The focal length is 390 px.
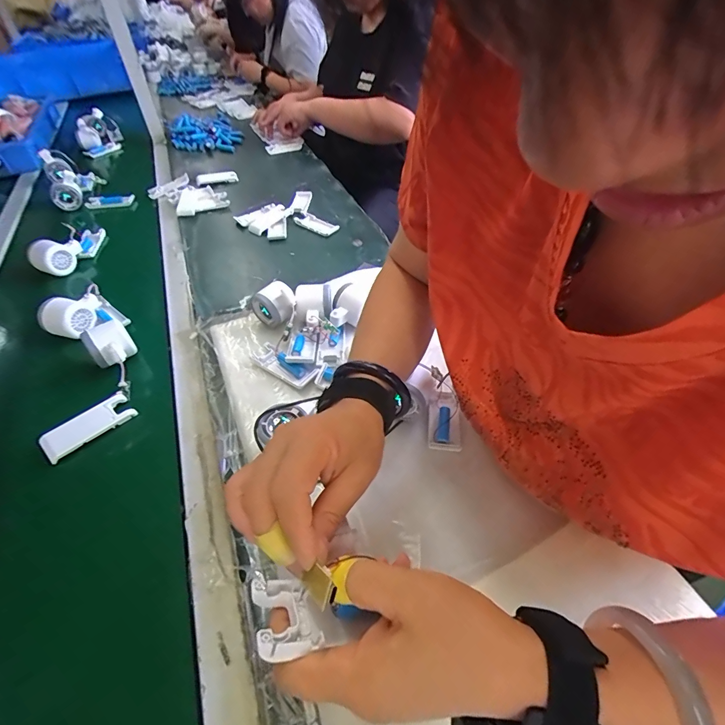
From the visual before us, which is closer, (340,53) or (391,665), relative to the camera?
(391,665)

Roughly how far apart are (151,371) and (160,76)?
1.906 meters

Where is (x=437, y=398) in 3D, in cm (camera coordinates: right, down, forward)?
(9.8, 4.8, 51.3)

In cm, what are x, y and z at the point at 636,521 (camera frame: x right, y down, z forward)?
(14.8, 8.6, 21.1)

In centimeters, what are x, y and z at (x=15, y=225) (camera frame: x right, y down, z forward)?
(-88.2, -34.9, 99.7)

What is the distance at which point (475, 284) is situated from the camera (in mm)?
283

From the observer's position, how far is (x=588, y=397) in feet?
0.700

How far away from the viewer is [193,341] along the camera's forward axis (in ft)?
2.000

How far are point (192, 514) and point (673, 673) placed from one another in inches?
16.40

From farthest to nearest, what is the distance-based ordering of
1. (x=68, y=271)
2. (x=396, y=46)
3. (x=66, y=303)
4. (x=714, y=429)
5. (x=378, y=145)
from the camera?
1. (x=378, y=145)
2. (x=396, y=46)
3. (x=68, y=271)
4. (x=66, y=303)
5. (x=714, y=429)

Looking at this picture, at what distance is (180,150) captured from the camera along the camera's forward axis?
1.196 meters

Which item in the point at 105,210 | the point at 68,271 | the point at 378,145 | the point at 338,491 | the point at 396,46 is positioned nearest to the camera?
the point at 338,491

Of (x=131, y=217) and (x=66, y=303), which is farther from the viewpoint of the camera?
(x=131, y=217)

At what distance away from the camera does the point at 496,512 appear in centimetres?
42.7

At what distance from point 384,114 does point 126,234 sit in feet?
2.613

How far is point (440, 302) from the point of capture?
308mm

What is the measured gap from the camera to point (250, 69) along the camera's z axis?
172.2cm

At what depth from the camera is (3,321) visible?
0.875 m

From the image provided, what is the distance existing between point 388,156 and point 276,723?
1.339 m

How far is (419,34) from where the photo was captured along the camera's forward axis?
3.628 ft

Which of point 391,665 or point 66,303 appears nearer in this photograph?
point 391,665

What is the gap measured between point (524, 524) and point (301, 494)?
304 millimetres

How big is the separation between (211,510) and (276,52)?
1.860m
